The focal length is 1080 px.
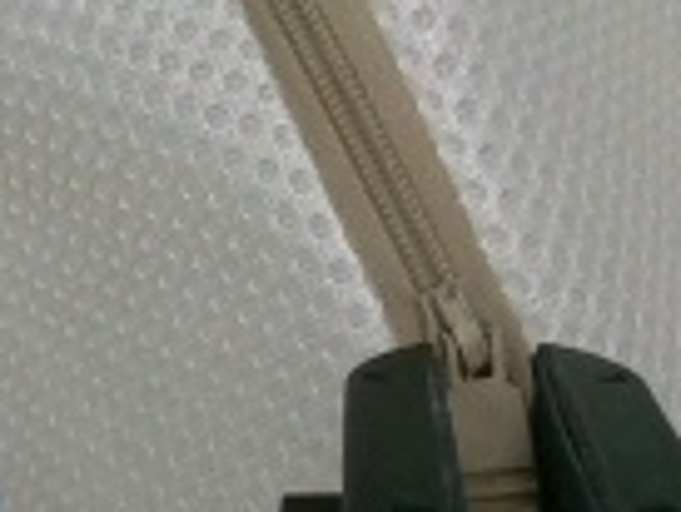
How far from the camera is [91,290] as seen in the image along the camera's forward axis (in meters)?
0.128

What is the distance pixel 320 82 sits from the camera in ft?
0.361

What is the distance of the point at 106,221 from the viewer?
0.411ft

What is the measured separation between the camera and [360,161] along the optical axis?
0.108m

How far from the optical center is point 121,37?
119 mm

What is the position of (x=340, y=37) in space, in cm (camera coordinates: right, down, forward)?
(0.0, -2.1, 10.9)

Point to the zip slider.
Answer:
(479,425)

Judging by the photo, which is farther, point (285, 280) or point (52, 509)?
point (52, 509)

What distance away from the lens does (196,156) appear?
0.116 metres

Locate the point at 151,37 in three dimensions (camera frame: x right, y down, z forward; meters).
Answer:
(-0.020, -0.023, 0.118)

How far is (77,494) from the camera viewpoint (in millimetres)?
132

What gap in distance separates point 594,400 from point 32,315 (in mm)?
75

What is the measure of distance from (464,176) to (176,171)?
31 millimetres

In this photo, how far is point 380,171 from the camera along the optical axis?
0.107 metres

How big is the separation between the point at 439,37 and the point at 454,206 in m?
0.018
